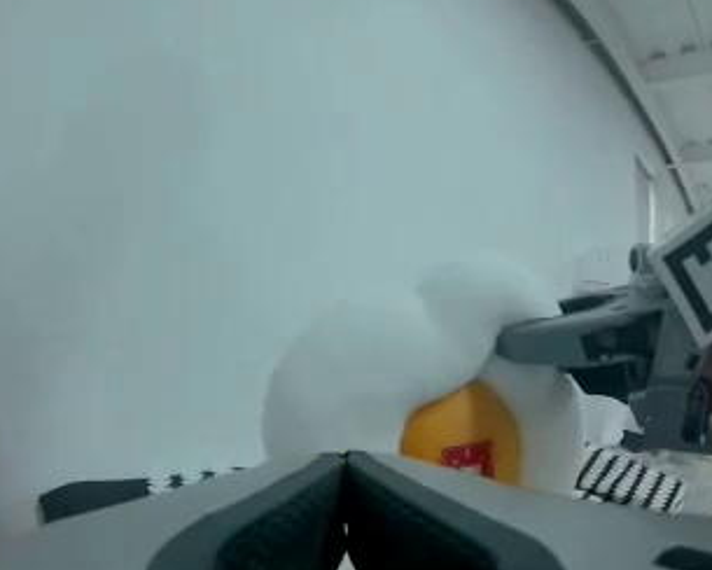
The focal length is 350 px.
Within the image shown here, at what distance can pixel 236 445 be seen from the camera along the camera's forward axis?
713mm

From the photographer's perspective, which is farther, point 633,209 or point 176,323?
point 633,209

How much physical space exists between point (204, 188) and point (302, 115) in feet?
0.952

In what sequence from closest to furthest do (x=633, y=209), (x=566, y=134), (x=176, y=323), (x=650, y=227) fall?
1. (x=176, y=323)
2. (x=566, y=134)
3. (x=633, y=209)
4. (x=650, y=227)

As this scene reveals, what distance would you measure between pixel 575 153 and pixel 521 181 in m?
0.608

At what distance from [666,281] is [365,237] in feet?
2.440

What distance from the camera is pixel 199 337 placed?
2.188 feet

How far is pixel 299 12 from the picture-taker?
2.447 feet

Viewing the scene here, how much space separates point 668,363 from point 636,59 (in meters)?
3.040

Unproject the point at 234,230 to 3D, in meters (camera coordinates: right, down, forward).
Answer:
(-0.250, -0.114, 0.699)

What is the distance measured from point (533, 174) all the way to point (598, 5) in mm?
1360

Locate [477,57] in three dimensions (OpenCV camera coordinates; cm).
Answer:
(44.2, -82.9, 112.0)

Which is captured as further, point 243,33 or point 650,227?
point 650,227

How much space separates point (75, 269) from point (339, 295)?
56.1 cm

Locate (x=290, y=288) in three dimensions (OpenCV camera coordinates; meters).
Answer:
(-0.145, 0.008, 0.774)

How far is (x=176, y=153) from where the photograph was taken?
2.048 ft

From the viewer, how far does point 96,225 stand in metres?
0.552

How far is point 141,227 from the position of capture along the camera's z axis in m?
0.598

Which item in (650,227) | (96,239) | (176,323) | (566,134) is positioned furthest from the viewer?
(650,227)

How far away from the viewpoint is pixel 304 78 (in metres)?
0.766

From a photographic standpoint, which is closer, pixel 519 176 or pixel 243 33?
pixel 243 33

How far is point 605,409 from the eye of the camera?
1.309m

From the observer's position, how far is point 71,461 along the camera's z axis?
524 mm
